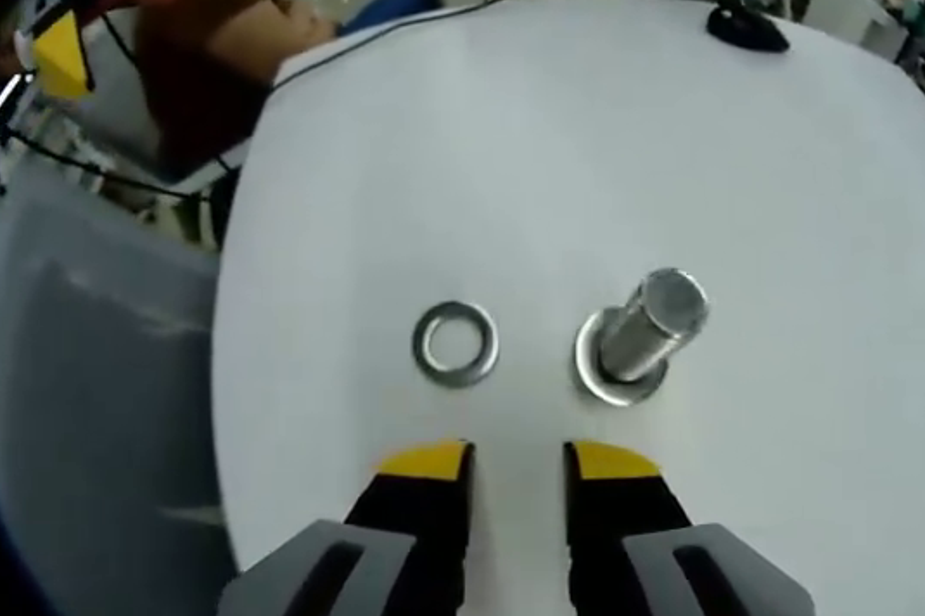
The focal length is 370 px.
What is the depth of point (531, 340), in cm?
14.6
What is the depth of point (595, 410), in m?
0.132
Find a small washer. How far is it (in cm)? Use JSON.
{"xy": [452, 310], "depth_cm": 15.3}
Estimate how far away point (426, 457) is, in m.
0.090
